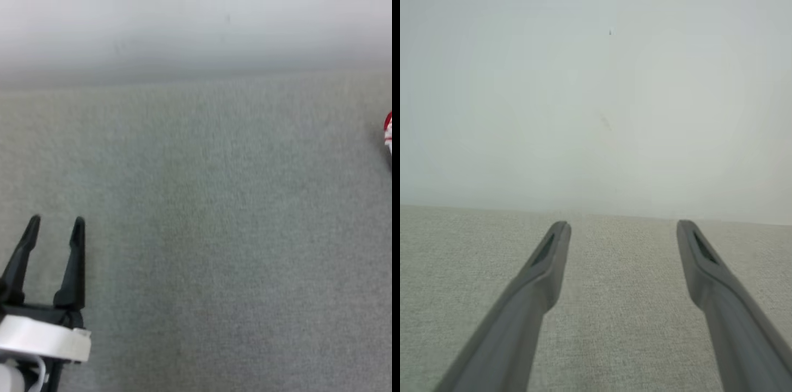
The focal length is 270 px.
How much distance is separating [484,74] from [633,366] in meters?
0.515

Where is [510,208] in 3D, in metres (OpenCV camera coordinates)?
(-0.189, 0.029, 0.606)

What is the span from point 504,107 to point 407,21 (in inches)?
7.59

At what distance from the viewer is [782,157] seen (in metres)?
0.654

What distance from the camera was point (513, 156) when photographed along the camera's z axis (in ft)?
1.841

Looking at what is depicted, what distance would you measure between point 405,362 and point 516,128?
44.8 cm

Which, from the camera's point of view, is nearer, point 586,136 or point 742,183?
point 586,136

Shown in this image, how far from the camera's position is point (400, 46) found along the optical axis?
1.508ft

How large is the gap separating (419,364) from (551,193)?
461 millimetres

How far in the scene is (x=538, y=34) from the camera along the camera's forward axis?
1.578 feet

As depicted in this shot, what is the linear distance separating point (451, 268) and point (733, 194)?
0.670 metres

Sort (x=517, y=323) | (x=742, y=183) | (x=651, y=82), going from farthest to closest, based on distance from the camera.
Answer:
(x=742, y=183), (x=651, y=82), (x=517, y=323)

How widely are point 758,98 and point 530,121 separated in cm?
51.0

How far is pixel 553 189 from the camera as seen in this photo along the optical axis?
1.982 ft

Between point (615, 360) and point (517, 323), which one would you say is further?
point (615, 360)

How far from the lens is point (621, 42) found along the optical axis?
503mm

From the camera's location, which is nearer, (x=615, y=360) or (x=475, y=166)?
(x=615, y=360)

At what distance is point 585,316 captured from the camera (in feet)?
0.662

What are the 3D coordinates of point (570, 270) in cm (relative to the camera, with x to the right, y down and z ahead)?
(-2.3, 7.0, 24.9)

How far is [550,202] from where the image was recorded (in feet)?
2.025

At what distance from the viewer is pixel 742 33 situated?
52.3cm

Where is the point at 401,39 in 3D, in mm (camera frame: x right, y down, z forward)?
(-321, -260, 456)

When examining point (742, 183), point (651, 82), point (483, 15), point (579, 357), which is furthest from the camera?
point (742, 183)
